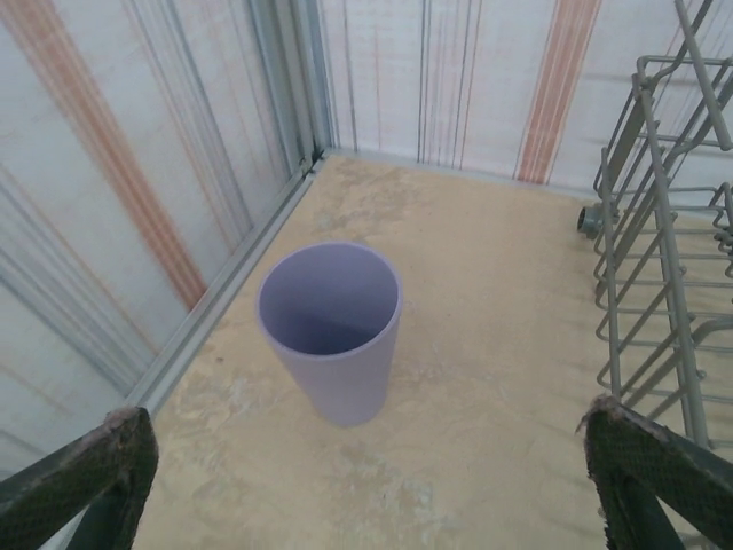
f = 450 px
<question>camera to pixel (691, 237) longer than camera to pixel (70, 273)?</question>
<answer>yes</answer>
<question>In the actual world, the lavender cup at (332, 327) is how far from the striped wall at (115, 172)?</question>
<answer>21.0 centimetres</answer>
<question>Tell me how far it is between pixel (691, 237) and pixel (70, 273).</question>
<answer>55.5 centimetres</answer>
<question>In three-dimensional space, how far apart are pixel (495, 230) and pixel (431, 34)?</question>
<answer>21.3 centimetres</answer>
<question>How far from the camera would you say the striped wall at (115, 172) is?</question>
<answer>34.9 centimetres</answer>
